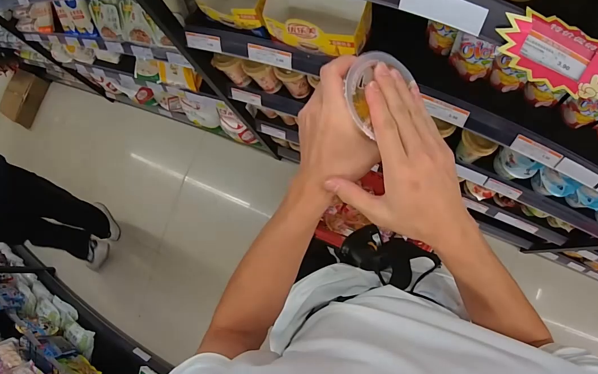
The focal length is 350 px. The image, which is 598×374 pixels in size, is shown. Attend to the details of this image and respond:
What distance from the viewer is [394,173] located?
0.969 ft

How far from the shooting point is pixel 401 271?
493 mm

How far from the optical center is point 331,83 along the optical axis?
29.6 centimetres

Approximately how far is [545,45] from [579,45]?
1.58 inches

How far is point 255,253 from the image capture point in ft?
1.238

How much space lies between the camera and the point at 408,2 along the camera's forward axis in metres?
0.335

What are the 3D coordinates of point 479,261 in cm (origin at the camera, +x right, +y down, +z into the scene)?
(18.1, 7.4, 31.1)

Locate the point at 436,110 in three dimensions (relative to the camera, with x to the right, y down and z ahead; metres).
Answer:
(0.229, -0.134, 0.549)

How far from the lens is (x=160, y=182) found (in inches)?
63.69

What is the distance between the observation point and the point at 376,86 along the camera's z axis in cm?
30.2

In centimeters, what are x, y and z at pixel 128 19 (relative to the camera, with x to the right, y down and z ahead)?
(-46.0, -42.9, 74.7)

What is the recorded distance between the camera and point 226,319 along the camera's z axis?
1.253ft

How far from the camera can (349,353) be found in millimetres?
273
